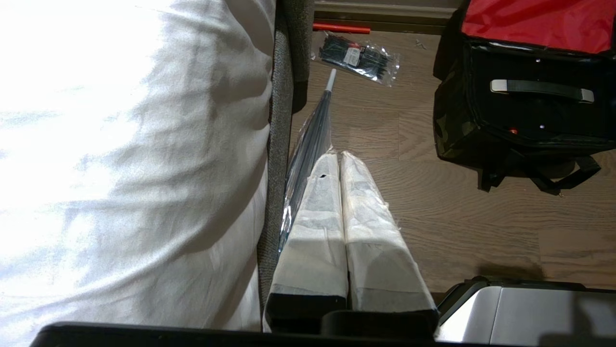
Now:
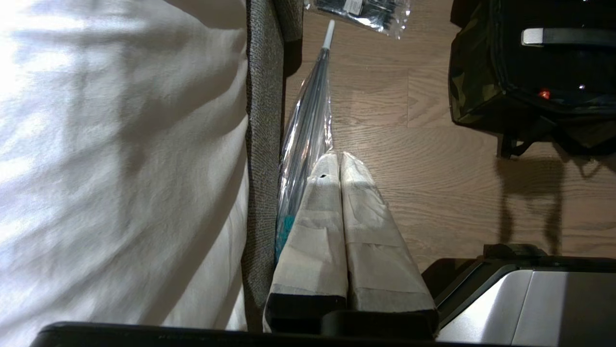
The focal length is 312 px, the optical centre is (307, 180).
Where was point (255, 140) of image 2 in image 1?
[272, 148]
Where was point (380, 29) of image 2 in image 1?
[374, 78]
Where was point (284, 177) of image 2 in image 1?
[286, 201]
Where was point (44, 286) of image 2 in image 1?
[164, 167]
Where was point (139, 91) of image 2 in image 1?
[220, 68]
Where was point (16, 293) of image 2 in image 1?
[151, 165]
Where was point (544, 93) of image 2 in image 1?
[512, 131]
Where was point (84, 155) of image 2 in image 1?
[192, 95]
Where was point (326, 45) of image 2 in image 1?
[328, 88]
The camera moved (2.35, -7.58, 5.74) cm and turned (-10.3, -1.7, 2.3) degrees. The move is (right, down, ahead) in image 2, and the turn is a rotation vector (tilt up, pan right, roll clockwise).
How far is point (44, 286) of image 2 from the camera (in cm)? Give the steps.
Match in image 1: (164, 167)
Lens distortion: small
Without the rotation = (164, 167) rotated by (10.3, 1.7, -2.3) degrees = (171, 116)
Parallax in y = 116 - 286 = -170 px
Pixels from centre = 116 - 180 = -64 px
Depth = (focal length × move down - pixels from centre × move ahead) / parallax = (312 × (-7.58) - (-64) × 5.74) / (-170) = (-2364.96 - (-367.36)) / (-170) = -1997.6 / (-170) = 11.8 cm
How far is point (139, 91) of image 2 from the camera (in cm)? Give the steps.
Match in image 1: (220, 68)
Lens distortion: small
Without the rotation = (220, 68) rotated by (10.3, 1.7, -2.3) degrees = (217, 5)
Parallax in y = 5 - 91 = -86 px
Pixels from centre = 5 - 180 = -175 px
Depth = (focal length × move down - pixels from centre × move ahead) / parallax = (312 × (-7.58) - (-175) × 5.74) / (-86) = (-2364.96 - (-1004.5)) / (-86) = -1360.46 / (-86) = 15.8 cm
